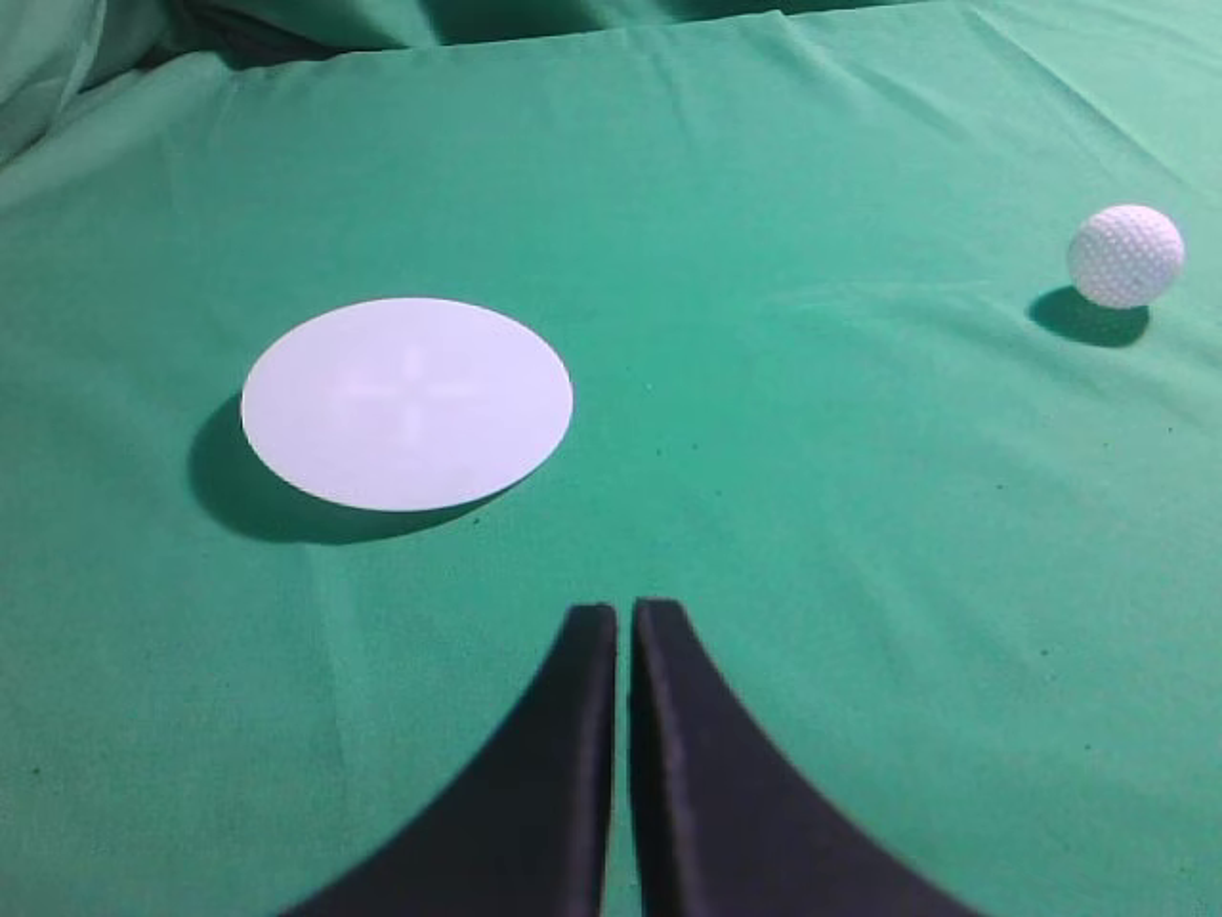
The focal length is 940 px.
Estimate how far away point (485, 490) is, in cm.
31.4
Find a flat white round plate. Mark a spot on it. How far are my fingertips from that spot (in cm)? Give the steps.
Where the fingertips would meet: pixel (628, 674), depth: about 12.0 cm
Flat white round plate: pixel (405, 402), depth: about 34.5 cm
Ahead = object depth - fingertip depth = 34.5 - 12.0 = 22.5 cm
Right of the fingertips: about -7.8 cm
Down from the fingertips: about -4.1 cm
Distance = sqrt(ahead^2 + right^2 + down^2) = sqrt(22.5^2 + (-7.8)^2 + (-4.1)^2) = 24.2 cm
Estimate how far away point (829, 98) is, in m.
0.559
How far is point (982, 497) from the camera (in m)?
0.304
